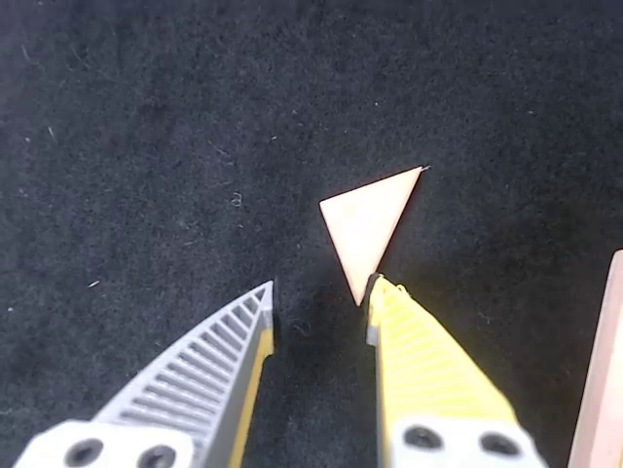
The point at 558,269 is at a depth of 14.9 centimeters.
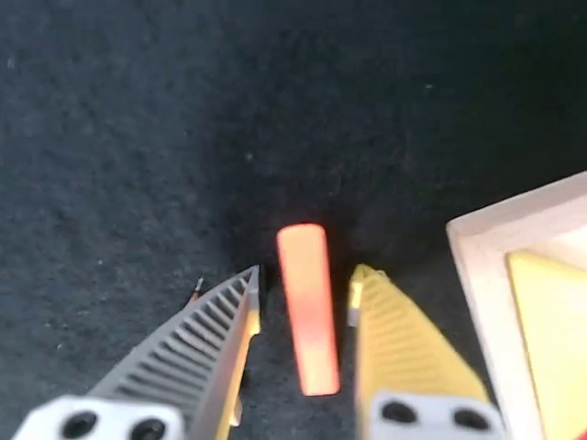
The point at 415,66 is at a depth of 8.6 centimeters.
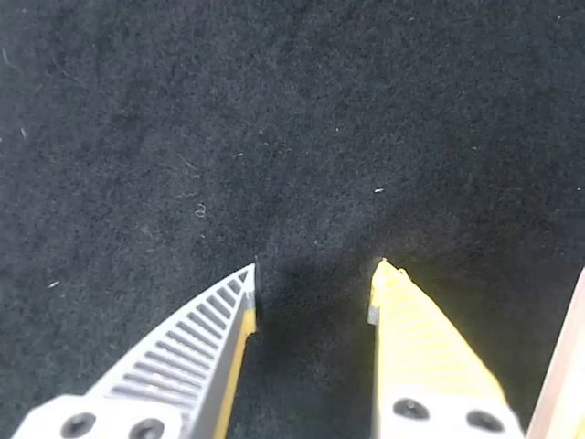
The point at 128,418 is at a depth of 7.1 centimeters.
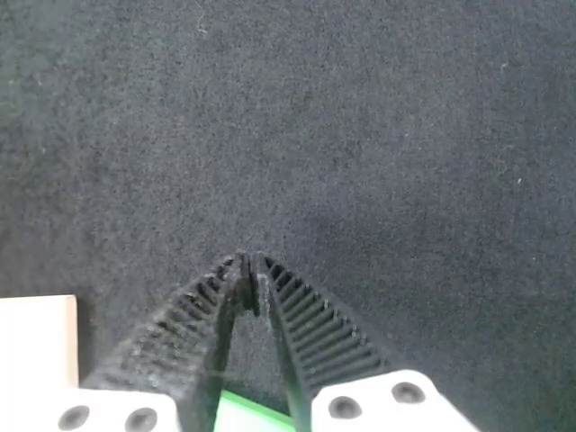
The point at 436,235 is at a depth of 15.9 centimeters.
